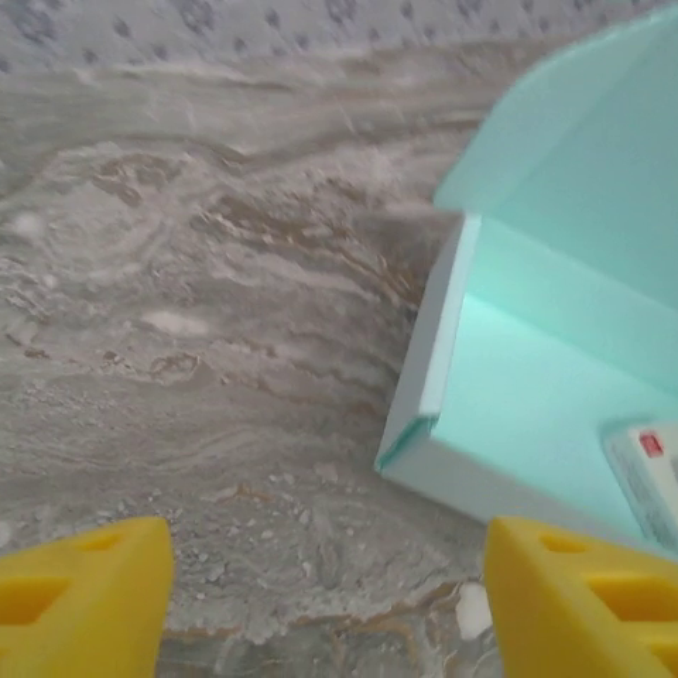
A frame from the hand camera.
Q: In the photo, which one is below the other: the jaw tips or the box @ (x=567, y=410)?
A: the jaw tips
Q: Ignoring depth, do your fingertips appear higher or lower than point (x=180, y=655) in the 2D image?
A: higher
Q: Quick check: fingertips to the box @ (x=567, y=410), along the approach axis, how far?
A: roughly 13.1 cm
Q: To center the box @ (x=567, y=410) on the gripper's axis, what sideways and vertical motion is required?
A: right by 10.2 cm, down by 5.6 cm
